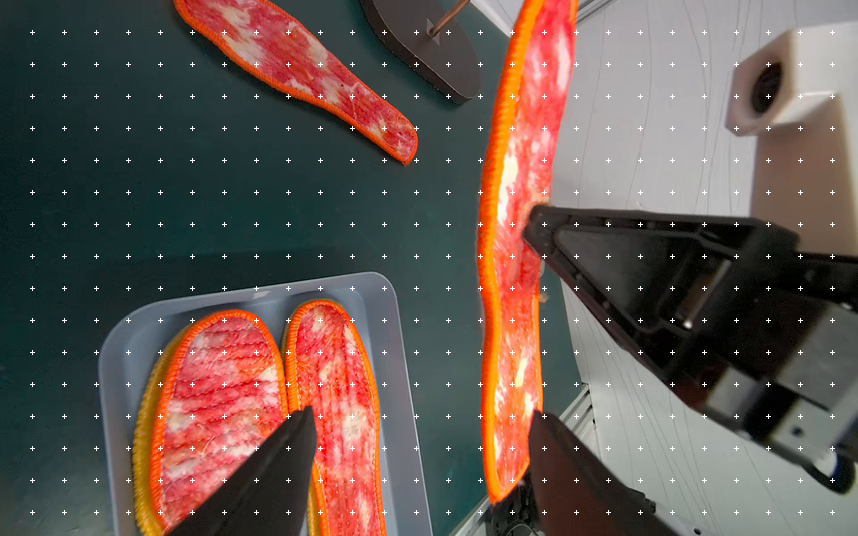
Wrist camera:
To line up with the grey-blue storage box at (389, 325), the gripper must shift left.
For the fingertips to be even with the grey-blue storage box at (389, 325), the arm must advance 15.7 cm.
